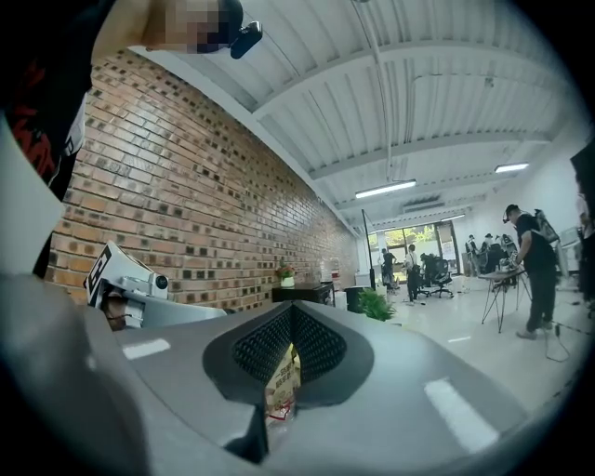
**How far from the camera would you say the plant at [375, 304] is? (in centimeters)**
68.5 cm

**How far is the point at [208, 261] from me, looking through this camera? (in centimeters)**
70.4 cm

